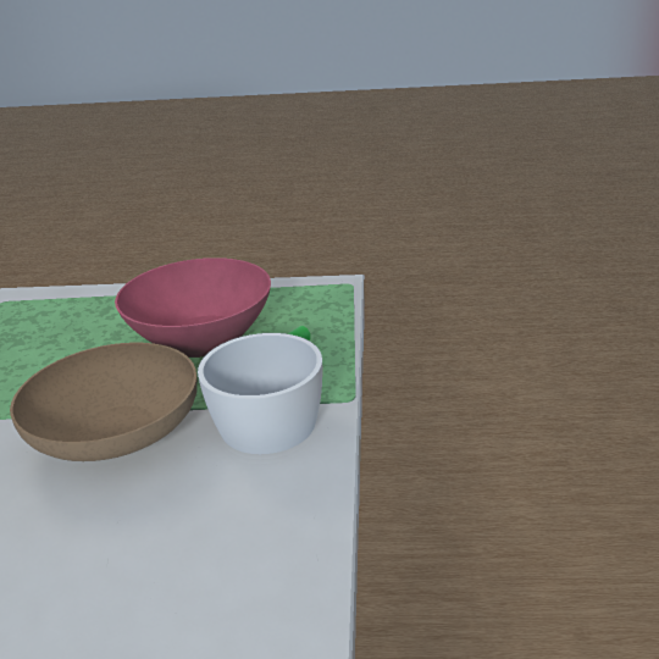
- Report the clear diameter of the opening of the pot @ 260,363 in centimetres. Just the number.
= 9.7
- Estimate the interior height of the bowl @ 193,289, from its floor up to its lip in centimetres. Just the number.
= 5.4
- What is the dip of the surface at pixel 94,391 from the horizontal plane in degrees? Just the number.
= 30
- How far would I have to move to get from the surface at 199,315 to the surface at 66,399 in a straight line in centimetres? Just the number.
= 19.4
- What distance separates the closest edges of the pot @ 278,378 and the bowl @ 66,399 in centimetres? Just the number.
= 0.8
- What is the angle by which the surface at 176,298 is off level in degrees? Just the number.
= 51
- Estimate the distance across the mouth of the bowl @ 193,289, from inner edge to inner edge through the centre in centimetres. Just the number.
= 15.6
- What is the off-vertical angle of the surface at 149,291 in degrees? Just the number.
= 30
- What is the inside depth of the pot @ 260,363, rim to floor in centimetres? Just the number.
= 6.1
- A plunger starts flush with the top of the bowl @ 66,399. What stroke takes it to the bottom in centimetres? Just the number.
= 4.3
